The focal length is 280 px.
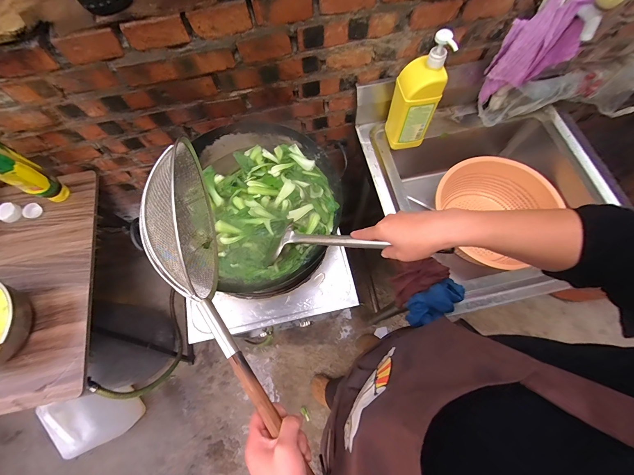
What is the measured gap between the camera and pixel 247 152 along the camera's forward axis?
76.8 centimetres

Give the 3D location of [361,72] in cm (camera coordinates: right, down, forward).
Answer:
(11.3, -41.6, 71.2)

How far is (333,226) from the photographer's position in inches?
26.11

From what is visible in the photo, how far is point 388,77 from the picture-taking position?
74.1 cm

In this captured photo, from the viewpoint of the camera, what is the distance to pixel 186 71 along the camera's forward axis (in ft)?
2.003

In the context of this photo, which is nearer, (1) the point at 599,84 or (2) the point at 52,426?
(1) the point at 599,84

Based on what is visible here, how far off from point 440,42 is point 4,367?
1.204 metres

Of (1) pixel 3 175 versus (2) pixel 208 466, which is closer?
(1) pixel 3 175

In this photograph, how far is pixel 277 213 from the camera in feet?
2.339

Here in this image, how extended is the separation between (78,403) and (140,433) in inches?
13.37

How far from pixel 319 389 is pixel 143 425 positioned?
0.784 m

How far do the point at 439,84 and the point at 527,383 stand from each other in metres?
0.624

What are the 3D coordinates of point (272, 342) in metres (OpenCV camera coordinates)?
(-0.212, 0.500, 1.350)

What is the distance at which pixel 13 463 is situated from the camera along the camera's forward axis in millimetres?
1205

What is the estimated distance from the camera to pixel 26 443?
124.5cm

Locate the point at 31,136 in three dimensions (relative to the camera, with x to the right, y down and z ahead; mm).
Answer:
(-692, -245, 687)

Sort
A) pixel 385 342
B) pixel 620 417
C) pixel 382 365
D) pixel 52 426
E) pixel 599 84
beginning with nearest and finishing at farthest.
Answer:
pixel 620 417 < pixel 382 365 < pixel 385 342 < pixel 599 84 < pixel 52 426

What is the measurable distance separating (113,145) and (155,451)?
1.232 meters

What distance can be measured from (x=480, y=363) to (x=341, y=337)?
119.2 centimetres

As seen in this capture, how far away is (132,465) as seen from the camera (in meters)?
1.179

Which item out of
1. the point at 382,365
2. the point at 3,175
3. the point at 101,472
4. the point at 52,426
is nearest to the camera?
the point at 382,365

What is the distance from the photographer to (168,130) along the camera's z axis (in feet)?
2.477

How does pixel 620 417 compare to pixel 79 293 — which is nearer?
pixel 620 417
